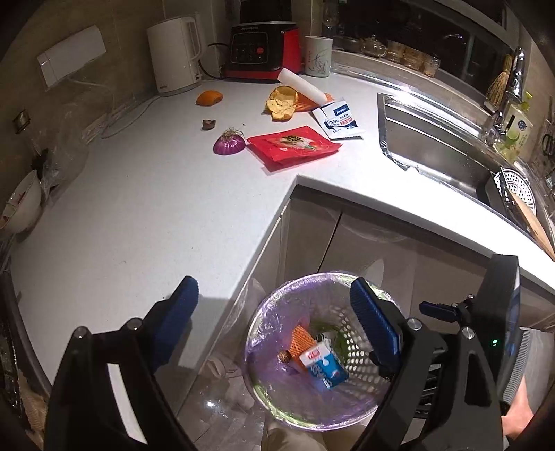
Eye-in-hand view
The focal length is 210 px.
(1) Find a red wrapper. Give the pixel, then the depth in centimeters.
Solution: column 295, row 146, 28.9cm
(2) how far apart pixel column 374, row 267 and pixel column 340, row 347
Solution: 24.4cm
